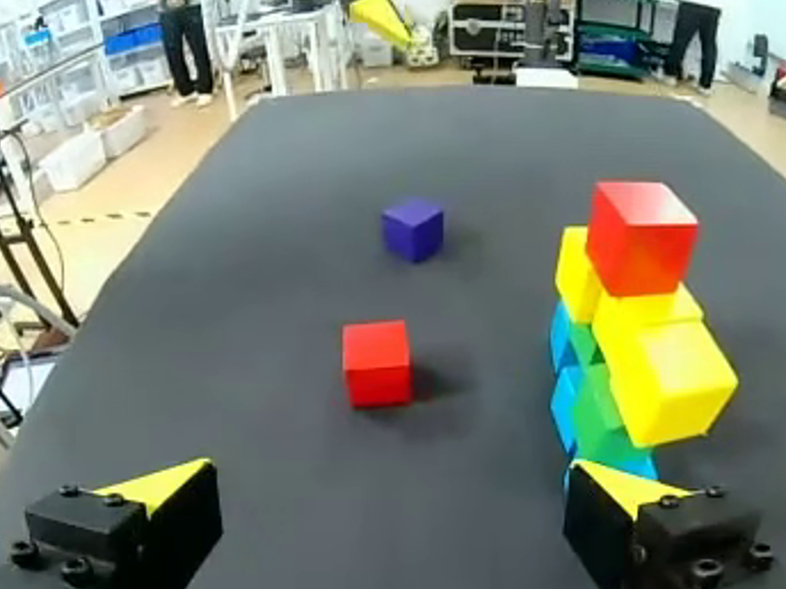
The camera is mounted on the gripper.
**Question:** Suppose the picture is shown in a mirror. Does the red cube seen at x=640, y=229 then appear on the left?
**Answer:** Yes

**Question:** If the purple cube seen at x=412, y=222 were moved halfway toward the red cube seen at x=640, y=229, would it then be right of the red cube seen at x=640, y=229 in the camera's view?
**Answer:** No

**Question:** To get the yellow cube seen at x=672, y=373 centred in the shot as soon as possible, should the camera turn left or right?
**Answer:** Right

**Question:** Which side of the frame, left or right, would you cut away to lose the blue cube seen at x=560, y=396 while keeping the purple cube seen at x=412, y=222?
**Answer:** Right

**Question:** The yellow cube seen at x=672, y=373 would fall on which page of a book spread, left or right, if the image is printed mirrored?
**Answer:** Left

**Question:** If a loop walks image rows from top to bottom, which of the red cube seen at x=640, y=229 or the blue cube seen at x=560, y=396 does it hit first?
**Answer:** The red cube

